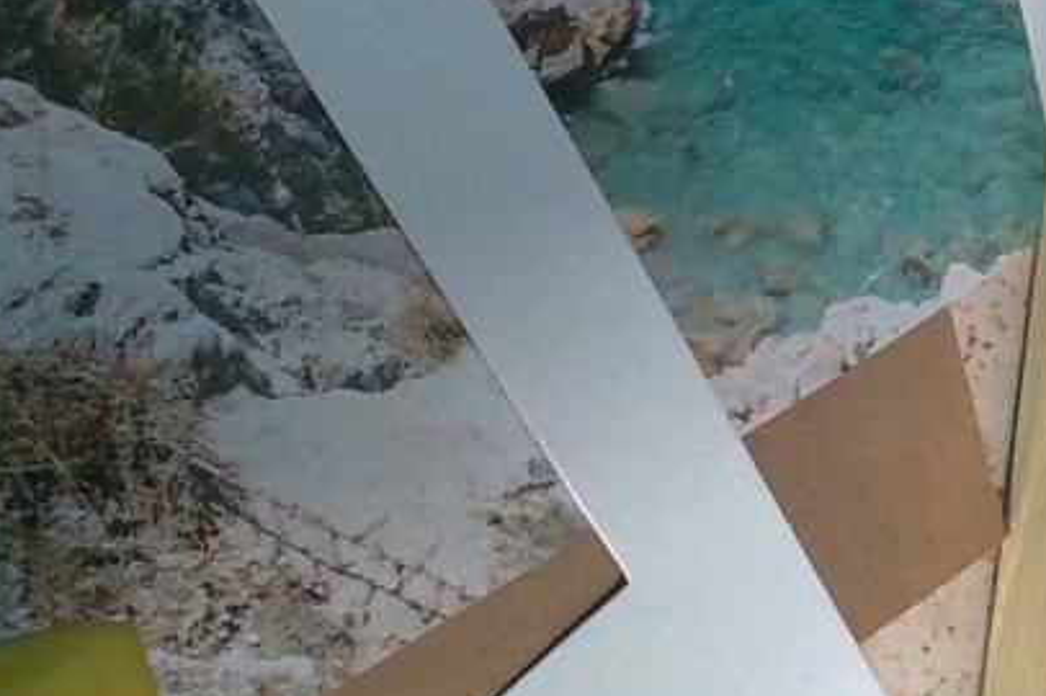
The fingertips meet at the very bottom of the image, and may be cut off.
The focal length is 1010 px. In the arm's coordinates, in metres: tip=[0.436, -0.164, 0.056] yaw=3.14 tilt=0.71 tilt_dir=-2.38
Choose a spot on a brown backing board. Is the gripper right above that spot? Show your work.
Brown backing board: at (890, 473)
Where the gripper would land: (478, 583)
Error right in the image ≈ 0.071 m
Error up in the image ≈ 0.009 m
Image right, in the arm's axes = (cos(yaw), sin(yaw)) = (cos(3.14), sin(3.14)) = (-1.000, 0.002)
Image up, in the arm's axes = (-sin(yaw), cos(yaw)) = (-0.002, -1.000)
Move = error right × image right + error up × image up = 0.071 × (-1.000, 0.002) + 0.009 × (-0.002, -1.000) = (-0.071, -0.009) m
Goal = tip + move = (0.436, -0.164) + (-0.071, -0.009) = (0.365, -0.173) m
Distance to move = √((-0.071)² + (-0.009)²) = 0.072 m
Lined up (within 0.02 m)? 0.072 ≥ 0.02, so no
